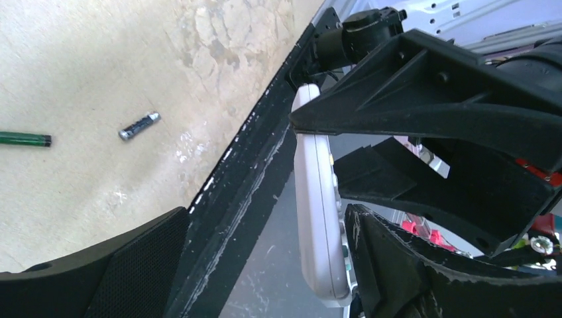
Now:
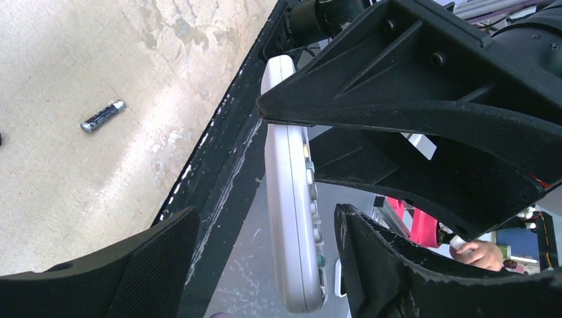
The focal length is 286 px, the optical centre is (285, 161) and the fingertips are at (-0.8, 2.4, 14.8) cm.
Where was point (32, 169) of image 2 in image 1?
[72, 170]
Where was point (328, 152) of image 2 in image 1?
[350, 171]
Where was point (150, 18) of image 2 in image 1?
[189, 39]
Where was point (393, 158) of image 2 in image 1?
[411, 175]
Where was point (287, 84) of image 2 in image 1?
[315, 101]
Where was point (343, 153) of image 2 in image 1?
[364, 171]
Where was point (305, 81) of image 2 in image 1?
[331, 99]
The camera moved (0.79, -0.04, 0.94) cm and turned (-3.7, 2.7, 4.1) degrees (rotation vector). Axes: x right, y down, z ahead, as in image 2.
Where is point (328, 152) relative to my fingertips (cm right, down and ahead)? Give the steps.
Match in image 1: (350, 171)
Lens distortion: small
With the camera's turn undone = (350, 171) rotated by (3.7, -2.7, -4.1) degrees = (336, 148)
Shift in x = 336 - 328 = 8 px, too small to triangulate
Depth by eye ~ 17.8 cm
Right of the camera = (x - centre x) * depth / focal length = (328 - 285) * 17.8 / 286 = 2.7 cm
Down from the camera = (y - centre y) * depth / focal length = (152 - 161) * 17.8 / 286 = -0.6 cm
Offset = (right, down, depth) - fingertips = (2.7, -0.6, 17.8) - (-0.8, 2.4, 14.8) = (3.5, -3.0, 3.0) cm
If I closed now, would that point be between the fingertips? no
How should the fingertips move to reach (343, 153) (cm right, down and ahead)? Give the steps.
Match in image 1: (364, 171)
Lens distortion: small
With the camera's turn undone = (364, 171) rotated by (3.7, -2.7, -4.1) degrees = (350, 147)
Shift in x = 350 - 343 = 7 px, too small to triangulate
Depth by eye ~ 17.6 cm
Right of the camera = (x - centre x) * depth / focal length = (343 - 285) * 17.6 / 286 = 3.6 cm
Down from the camera = (y - centre y) * depth / focal length = (153 - 161) * 17.6 / 286 = -0.5 cm
Offset = (right, down, depth) - fingertips = (3.6, -0.5, 17.6) - (-0.8, 2.4, 14.8) = (4.4, -2.9, 2.8) cm
If I closed now, would that point be between the fingertips? no
